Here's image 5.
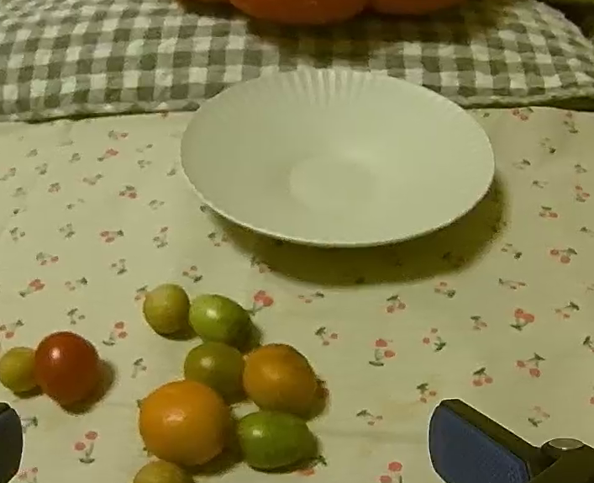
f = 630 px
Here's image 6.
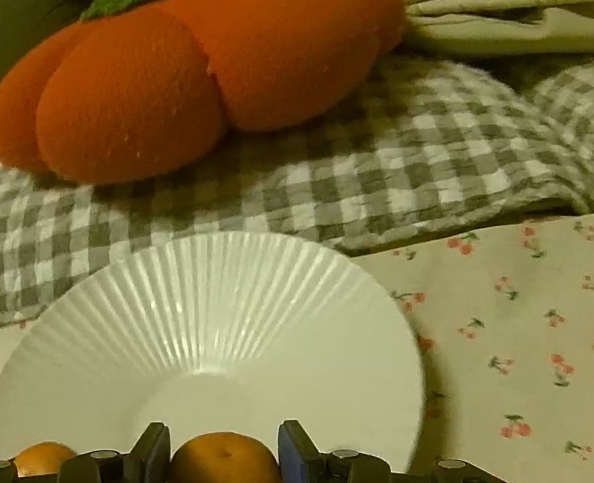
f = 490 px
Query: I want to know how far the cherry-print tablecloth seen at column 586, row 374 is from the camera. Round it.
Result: 0.20 m
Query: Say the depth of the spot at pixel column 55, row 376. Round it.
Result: 0.23 m
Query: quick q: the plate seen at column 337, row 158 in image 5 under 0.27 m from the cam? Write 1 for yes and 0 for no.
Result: 0
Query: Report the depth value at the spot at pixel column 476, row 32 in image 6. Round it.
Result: 0.40 m
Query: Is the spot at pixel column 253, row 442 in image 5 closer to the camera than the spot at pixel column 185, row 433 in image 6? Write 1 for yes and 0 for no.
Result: 0
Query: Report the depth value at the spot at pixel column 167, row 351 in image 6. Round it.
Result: 0.25 m
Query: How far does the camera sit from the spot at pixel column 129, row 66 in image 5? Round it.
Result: 0.53 m
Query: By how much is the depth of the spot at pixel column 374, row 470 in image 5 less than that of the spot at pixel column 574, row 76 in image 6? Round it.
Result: 0.10 m
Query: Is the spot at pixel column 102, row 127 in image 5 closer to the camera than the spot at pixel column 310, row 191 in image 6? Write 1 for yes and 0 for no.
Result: 0
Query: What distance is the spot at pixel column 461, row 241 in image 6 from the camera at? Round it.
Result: 0.27 m
